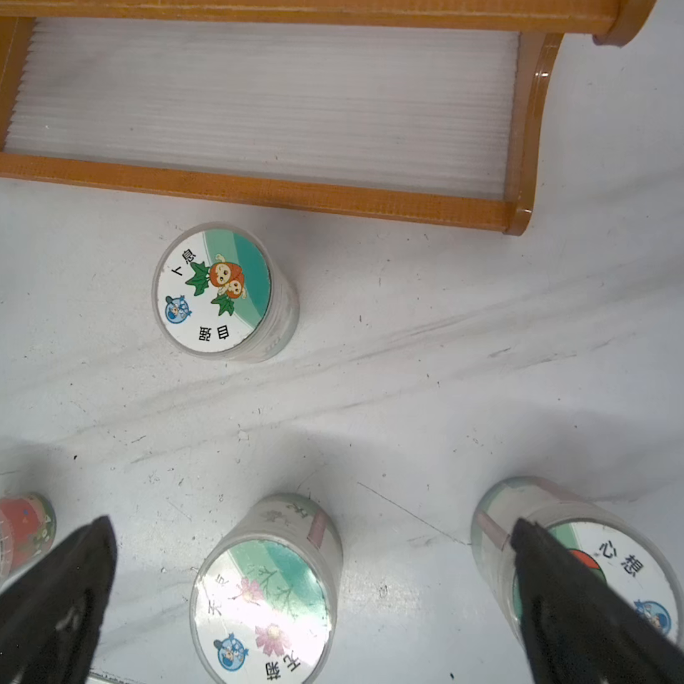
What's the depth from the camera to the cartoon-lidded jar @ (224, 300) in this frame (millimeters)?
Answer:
Seen from the camera, the cartoon-lidded jar @ (224, 300) lies at a depth of 266 millimeters.
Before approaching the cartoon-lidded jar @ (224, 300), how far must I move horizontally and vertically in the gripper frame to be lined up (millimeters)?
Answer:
Aligning the claw with the cartoon-lidded jar @ (224, 300) in the gripper frame takes 56 millimeters to the left and 26 millimeters down.
